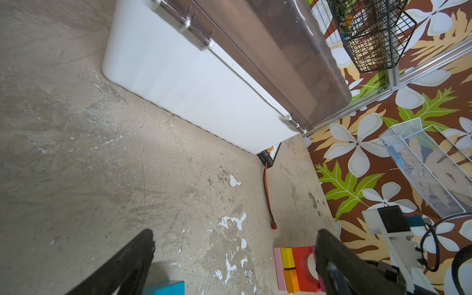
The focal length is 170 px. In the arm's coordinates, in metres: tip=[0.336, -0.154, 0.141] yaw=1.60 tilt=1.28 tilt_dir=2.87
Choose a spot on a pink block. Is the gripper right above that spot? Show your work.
Pink block: pixel (277, 255)
Spot straight below the gripper: (140, 264)
Gap right in the picture ≈ 0.236 m
Gap up in the picture ≈ 0.028 m
Picture right, in the arm's axes = (cos(yaw), sin(yaw)) = (cos(1.60), sin(1.60)) = (-0.029, 1.000)
Picture up, in the arm's axes = (-sin(yaw), cos(yaw)) = (-1.000, -0.029)
Move = gap right · picture right + gap up · picture up = 0.236 · (-0.029, 1.000) + 0.028 · (-1.000, -0.029) = (-0.035, 0.235) m
New position = tip + move = (0.336, -0.154) + (-0.035, 0.235) = (0.301, 0.081) m
Distance to move = √((-0.035)² + 0.235²) = 0.238 m
Lined up (within 0.02 m)? 0.238 ≥ 0.02, so no
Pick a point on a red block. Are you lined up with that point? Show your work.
Red block: pixel (308, 283)
Spot straight below the gripper: (140, 264)
Gap right in the picture ≈ 0.256 m
Gap up in the picture ≈ -0.010 m
Picture right, in the arm's axes = (cos(yaw), sin(yaw)) = (cos(1.60), sin(1.60)) = (-0.029, 1.000)
Picture up, in the arm's axes = (-sin(yaw), cos(yaw)) = (-1.000, -0.029)
Move = gap right · picture right + gap up · picture up = 0.256 · (-0.029, 1.000) + (-0.010) · (-1.000, -0.029) = (0.003, 0.256) m
New position = tip + move = (0.336, -0.154) + (0.003, 0.256) = (0.339, 0.102) m
Distance to move = √(0.003² + 0.256²) = 0.256 m
Lined up (within 0.02 m)? 0.256 ≥ 0.02, so no
